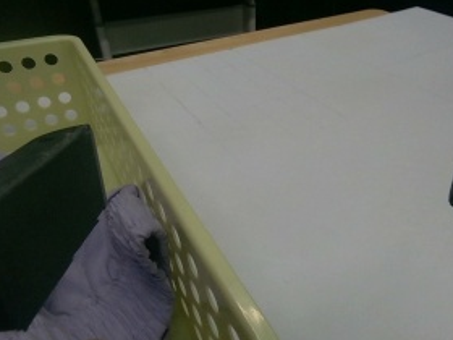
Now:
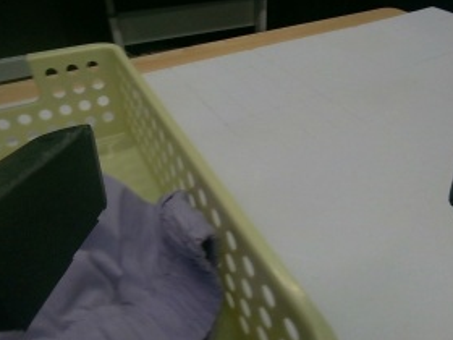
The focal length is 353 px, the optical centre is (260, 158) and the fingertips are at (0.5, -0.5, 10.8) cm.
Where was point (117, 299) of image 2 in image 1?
[49, 309]
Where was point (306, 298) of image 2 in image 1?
[249, 300]
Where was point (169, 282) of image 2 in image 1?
[116, 288]
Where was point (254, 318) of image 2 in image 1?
[205, 326]
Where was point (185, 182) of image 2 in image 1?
[136, 177]
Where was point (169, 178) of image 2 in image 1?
[125, 175]
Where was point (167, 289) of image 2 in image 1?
[114, 296]
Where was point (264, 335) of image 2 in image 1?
out of view
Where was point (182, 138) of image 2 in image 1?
[136, 134]
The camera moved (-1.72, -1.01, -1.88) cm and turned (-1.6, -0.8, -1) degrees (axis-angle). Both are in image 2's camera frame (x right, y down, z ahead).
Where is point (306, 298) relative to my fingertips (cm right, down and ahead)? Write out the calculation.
Same point in image 1: (249, 300)
Lens distortion: small
With the camera's turn undone = (249, 300) rotated by (1.6, 0.8, 1) degrees = (252, 288)
Parallax in x = 252 − 306 = -54 px
Pixels from centre = 252 − 260 = -8 px
Depth = (focal length × move right − pixels from centre × move ahead) / parallax = (353 × (-1.72) − (-8) × (-1.88)) / (-54) = (-607.16 − 15.04) / (-54) = -622.2 / (-54) = 11.5 cm
Right of the camera = (x − centre x) × depth / focal length = (306 − 260) × 11.5 / 353 = 1.5 cm
Down from the camera = (y − centre y) × depth / focal length = (298 − 158) × 11.5 / 353 = 4.6 cm
Offset = (right, down, depth) − fingertips = (1.5, 4.6, 11.5) − (0.5, -0.5, 10.8) = (1.0, 5.1, 0.7) cm
Would the fingertips close on that exact spot? no
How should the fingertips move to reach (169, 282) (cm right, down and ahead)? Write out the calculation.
Same point in image 1: (116, 288)
Lens distortion: small
With the camera's turn undone = (116, 288) rotated by (1.6, 0.8, 1) degrees = (121, 274)
Parallax in x = 121 − 169 = -48 px
Pixels from centre = 121 − 260 = -139 px
Depth = (focal length × move right − pixels from centre × move ahead) / parallax = (353 × (-1.72) − (-139) × (-1.88)) / (-48) = (-607.16 − 261.32) / (-48) = -868.48 / (-48) = 18.1 cm
Right of the camera = (x − centre x) × depth / focal length = (169 − 260) × 18.1 / 353 = -4.7 cm
Down from the camera = (y − centre y) × depth / focal length = (282 − 158) × 18.1 / 353 = 6.4 cm
Offset = (right, down, depth) − fingertips = (-4.7, 6.4, 18.1) − (0.5, -0.5, 10.8) = (-5.2, 6.9, 7.3) cm
Would the fingertips close on that exact spot? no
